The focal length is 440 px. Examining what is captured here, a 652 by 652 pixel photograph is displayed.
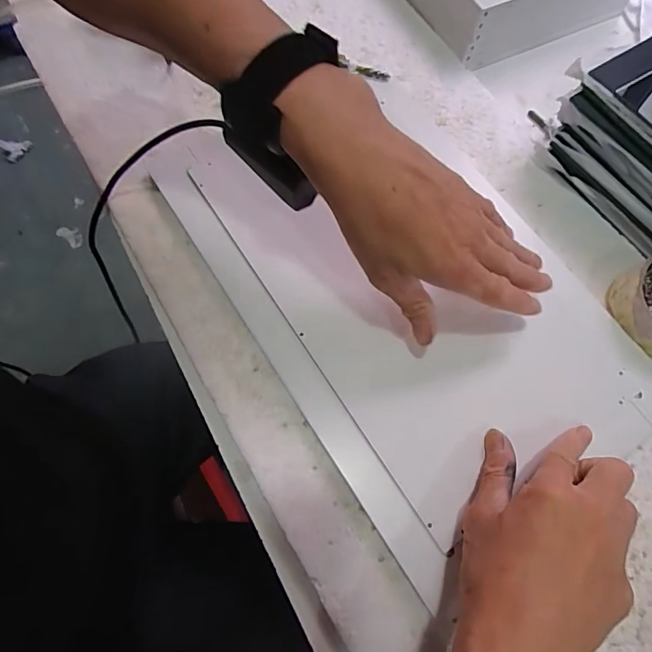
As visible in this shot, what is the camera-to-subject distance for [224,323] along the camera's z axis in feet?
1.185

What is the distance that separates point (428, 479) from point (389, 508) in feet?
0.113

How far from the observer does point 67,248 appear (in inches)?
54.34

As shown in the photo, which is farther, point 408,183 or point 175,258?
point 175,258

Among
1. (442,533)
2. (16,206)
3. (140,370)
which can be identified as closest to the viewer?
(442,533)

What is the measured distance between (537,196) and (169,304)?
354 millimetres

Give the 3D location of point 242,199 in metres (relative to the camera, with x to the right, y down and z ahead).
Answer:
(-0.071, -0.110, 0.394)

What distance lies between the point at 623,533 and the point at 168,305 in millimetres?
358

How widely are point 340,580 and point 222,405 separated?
0.151 m

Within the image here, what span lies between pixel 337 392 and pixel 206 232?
181 millimetres

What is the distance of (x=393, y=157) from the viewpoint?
0.806 feet

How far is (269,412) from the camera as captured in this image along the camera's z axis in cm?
33.7

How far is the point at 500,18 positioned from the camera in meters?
0.453

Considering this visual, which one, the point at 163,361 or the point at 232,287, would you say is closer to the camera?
the point at 232,287

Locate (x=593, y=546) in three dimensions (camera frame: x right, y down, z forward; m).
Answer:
(0.147, 0.121, 0.226)

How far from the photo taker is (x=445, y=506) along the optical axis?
0.971 feet

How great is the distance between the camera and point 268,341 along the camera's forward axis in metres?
0.349

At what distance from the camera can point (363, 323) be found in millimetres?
347

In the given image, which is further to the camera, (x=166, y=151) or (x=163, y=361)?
(x=163, y=361)

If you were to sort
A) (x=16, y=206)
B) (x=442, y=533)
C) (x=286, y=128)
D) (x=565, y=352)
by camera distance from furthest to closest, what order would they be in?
(x=16, y=206) > (x=565, y=352) > (x=442, y=533) > (x=286, y=128)

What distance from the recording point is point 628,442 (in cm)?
31.4

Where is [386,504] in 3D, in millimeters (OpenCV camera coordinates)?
(43, 125, 301)

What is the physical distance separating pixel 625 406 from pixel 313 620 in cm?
27.9
